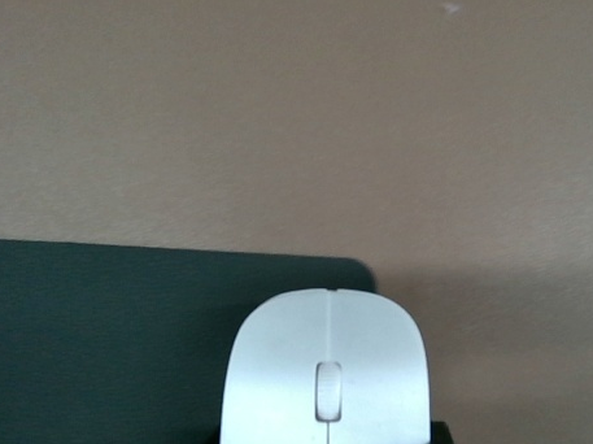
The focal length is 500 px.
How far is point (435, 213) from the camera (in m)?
0.19
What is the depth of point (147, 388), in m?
0.17
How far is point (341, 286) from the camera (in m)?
0.19
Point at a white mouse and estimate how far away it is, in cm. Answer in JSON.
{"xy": [325, 426], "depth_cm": 13.1}
